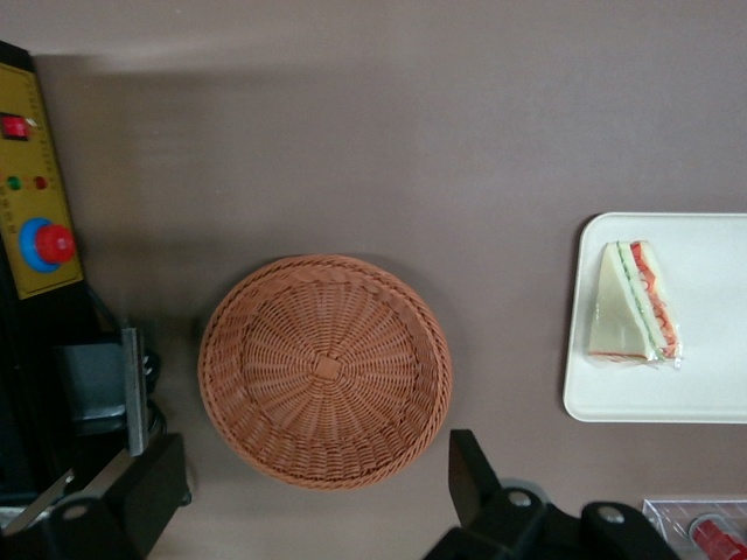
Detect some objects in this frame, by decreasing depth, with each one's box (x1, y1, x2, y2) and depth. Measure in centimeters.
clear plastic container: [643, 499, 747, 560]; 61.9 cm
round wicker basket: [198, 256, 452, 490]; 56.4 cm
white rectangular tray: [564, 214, 747, 424]; 53.5 cm
wrapped sandwich: [588, 240, 682, 363]; 53.3 cm
yellow black control box: [0, 63, 83, 300]; 47.0 cm

